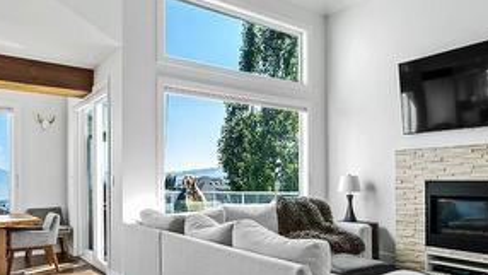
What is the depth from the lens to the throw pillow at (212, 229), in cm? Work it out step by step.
Edges: (184, 222), (232, 234)
Actual size across the view ≈ 34.7 cm
Apparent size = sqrt((232 - 184)^2 + (234 - 222)^2) = 49 px
Focal length ≈ 390 px
Depth = focal length * actual size / apparent size = 390 * 34.7 / 49 = 276.2 cm
